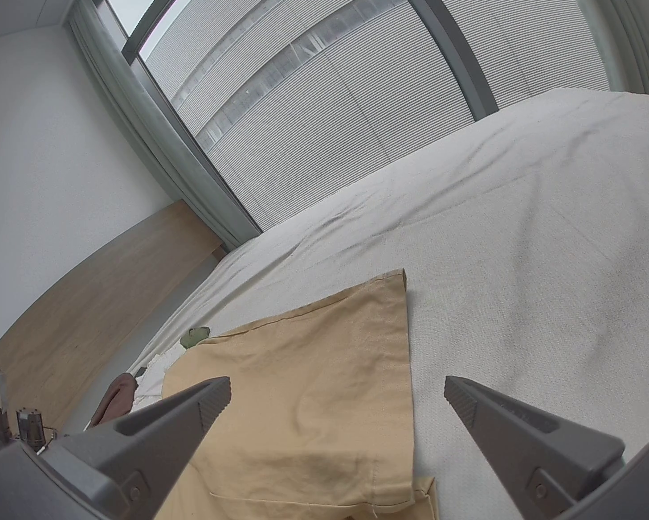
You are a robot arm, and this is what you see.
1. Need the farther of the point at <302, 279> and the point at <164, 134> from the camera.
the point at <164, 134>
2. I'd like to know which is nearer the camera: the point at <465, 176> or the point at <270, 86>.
the point at <465, 176>
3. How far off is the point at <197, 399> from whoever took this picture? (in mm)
about 68mm
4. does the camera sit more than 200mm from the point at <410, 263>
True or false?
true
